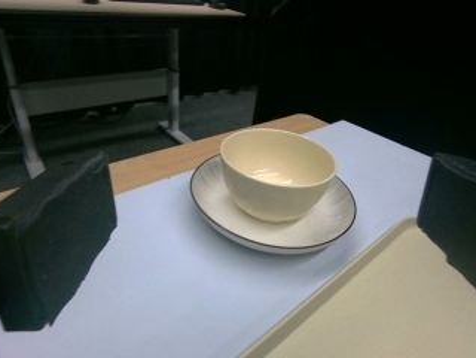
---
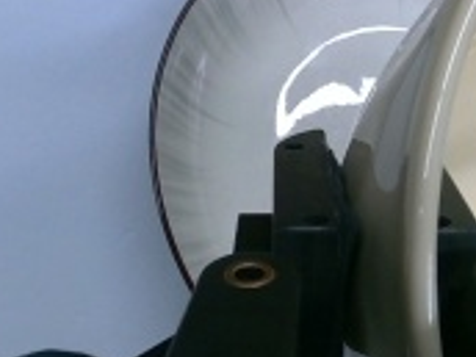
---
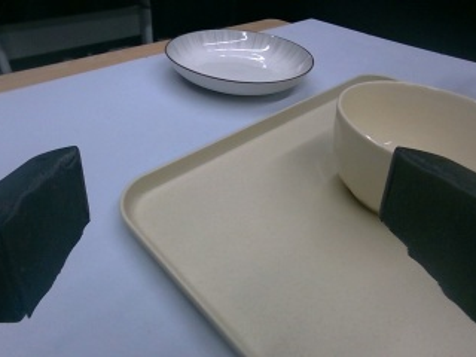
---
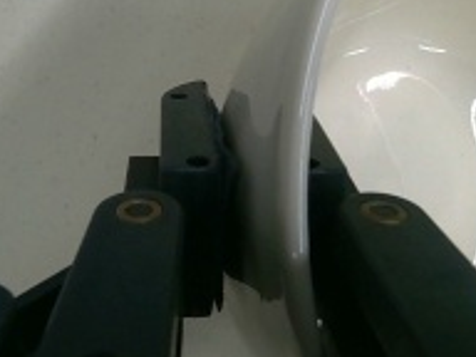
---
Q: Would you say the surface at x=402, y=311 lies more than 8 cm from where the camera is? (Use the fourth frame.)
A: no
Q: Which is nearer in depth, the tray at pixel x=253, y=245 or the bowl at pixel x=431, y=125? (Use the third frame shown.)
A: That's the tray.
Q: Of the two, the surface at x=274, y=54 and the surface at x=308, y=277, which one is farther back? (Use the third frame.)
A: Farther: the surface at x=274, y=54
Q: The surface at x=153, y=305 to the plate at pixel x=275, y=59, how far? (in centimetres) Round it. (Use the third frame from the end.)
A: Close to 9 cm.
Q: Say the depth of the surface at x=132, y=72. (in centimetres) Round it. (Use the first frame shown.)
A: The camera is 167 cm from the surface at x=132, y=72.
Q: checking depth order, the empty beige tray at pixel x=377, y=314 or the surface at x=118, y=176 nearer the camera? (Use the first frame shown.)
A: The empty beige tray at pixel x=377, y=314, by the look of it.
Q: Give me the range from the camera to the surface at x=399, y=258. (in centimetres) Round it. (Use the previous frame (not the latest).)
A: Somewhere near 22 cm.
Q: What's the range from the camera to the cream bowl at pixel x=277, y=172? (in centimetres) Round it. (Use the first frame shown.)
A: About 39 cm.
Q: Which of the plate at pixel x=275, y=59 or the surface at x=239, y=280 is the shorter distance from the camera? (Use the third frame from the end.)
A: The closer one is the surface at x=239, y=280.
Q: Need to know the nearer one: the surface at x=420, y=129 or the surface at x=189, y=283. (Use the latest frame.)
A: The surface at x=189, y=283 is closest.
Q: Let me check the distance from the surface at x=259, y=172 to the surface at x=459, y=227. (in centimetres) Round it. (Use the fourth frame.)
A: They're about 9 cm apart.
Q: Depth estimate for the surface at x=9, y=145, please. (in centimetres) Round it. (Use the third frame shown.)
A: That's 26 cm.
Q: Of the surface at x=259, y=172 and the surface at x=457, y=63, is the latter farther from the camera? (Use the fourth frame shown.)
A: yes
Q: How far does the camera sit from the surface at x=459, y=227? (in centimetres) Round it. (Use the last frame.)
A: It's 16 cm away.
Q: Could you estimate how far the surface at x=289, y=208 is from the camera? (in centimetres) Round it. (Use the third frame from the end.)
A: Somewhere near 9 cm.
